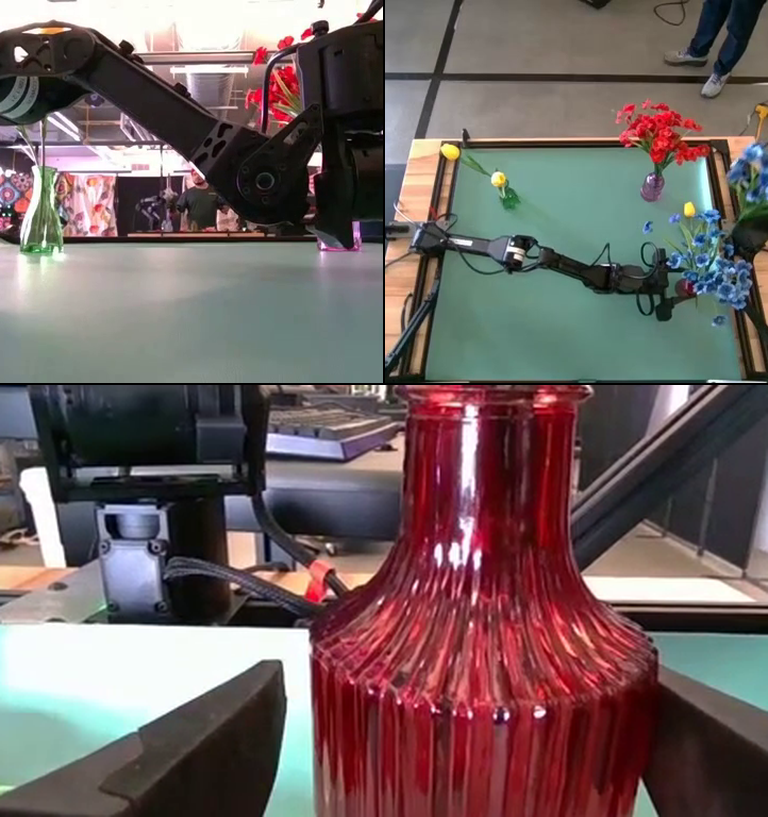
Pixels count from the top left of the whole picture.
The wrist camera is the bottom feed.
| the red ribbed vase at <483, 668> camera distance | 3 in |
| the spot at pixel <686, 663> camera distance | 8 in |
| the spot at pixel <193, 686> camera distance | 8 in |
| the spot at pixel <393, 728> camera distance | 3 in |
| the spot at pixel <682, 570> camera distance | 127 in |
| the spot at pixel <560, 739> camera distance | 3 in |
